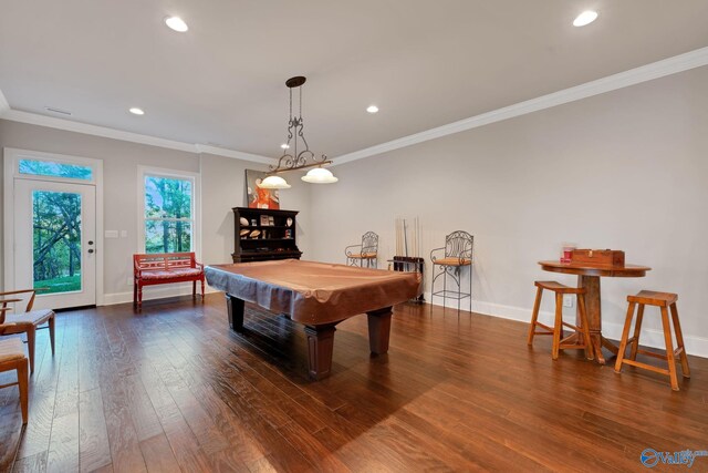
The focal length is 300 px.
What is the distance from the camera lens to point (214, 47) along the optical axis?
2.67 m

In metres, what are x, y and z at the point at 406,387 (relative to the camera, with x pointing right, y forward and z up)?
(0.40, 2.28, -1.15)

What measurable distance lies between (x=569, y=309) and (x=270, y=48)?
434 centimetres

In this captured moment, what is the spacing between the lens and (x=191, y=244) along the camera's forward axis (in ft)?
19.0

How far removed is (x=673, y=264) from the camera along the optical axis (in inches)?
116

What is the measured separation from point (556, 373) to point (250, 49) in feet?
12.8

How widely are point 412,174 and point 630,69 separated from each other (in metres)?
2.92

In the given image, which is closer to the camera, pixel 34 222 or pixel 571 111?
pixel 571 111

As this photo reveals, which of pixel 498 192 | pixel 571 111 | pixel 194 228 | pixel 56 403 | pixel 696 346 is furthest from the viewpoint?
pixel 194 228

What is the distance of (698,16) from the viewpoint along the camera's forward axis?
2.30 metres

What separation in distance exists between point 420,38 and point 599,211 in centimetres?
273

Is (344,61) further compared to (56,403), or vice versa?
(344,61)

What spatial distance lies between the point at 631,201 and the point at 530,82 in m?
1.67

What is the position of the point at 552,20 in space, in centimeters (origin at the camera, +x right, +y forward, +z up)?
(156, 233, 169)

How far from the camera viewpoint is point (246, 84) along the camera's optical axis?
11.0 feet

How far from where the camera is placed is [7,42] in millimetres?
2602

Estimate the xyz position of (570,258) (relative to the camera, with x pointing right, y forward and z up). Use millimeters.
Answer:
(2171, 2984, -222)

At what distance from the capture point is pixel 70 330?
3555mm

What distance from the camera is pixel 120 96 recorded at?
3.65 metres

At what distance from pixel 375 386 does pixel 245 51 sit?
123 inches

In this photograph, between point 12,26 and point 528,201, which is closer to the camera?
point 12,26

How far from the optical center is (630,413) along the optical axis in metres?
1.92

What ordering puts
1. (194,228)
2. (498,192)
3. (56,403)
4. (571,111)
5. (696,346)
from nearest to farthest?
(56,403) → (696,346) → (571,111) → (498,192) → (194,228)
